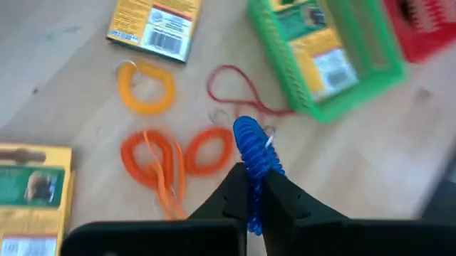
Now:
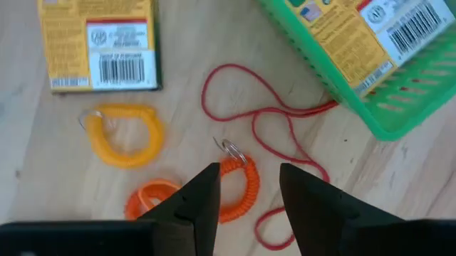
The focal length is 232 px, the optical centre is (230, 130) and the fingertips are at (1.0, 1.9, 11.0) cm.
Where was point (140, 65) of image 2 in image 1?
[178, 44]
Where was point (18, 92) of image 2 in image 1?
[73, 30]
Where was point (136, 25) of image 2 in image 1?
[184, 20]
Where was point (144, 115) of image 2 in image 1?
[166, 78]
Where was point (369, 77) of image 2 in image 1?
[315, 95]
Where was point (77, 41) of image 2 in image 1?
[141, 14]
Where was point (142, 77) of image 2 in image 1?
[177, 51]
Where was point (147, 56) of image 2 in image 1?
[184, 40]
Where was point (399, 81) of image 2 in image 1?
[330, 101]
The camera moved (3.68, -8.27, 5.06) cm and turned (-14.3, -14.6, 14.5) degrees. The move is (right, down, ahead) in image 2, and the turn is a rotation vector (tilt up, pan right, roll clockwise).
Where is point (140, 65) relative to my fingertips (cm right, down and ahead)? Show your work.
In image 1: (178, 44)
Lens distortion: small
Corrected for the turn = (178, 44) rotated by (14.3, 14.6, -14.5) degrees = (206, -14)
Shift in y = -14 - 65 = -79 px
Pixels from centre = -14 - 130 = -144 px
Depth = (focal length * move down - pixels from centre * move ahead) / shift = (232 * (-8.27) - (-144) * 5.06) / (-79) = (-1918.64 - (-728.64)) / (-79) = -1190 / (-79) = 15.1 cm
Right of the camera = (x - centre x) * depth / focal length = (140 - 230) * 15.1 / 232 = -5.9 cm
Down from the camera = (y - centre y) * depth / focal length = (65 - 130) * 15.1 / 232 = -4.2 cm
From the fingertips = (right, down, depth) - fingertips = (-5.9, -4.2, 15.1) - (1.0, 1.9, 11.0) = (-6.9, -6.1, 4.1) cm
Would the fingertips close on that exact spot? no
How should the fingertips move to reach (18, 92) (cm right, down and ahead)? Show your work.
In image 1: (73, 30)
Lens distortion: small
Corrected for the turn = (73, 30) rotated by (14.3, 14.6, -14.5) degrees = (110, 11)
Shift in x = 110 - 18 = 92 px
Pixels from centre = 110 - 230 = -120 px
Depth = (focal length * move right - pixels from centre * move ahead) / shift = (232 * 3.68 - (-120) * 5.06) / 92 = (853.76 - (-607.2)) / 92 = 1460.96 / 92 = 15.9 cm
Right of the camera ~ -14.7 cm
Down from the camera ~ -2.7 cm
From the fingertips = (right, down, depth) - fingertips = (-14.7, -2.7, 15.9) - (1.0, 1.9, 11.0) = (-15.7, -4.6, 4.9) cm
Would the fingertips close on that exact spot? no
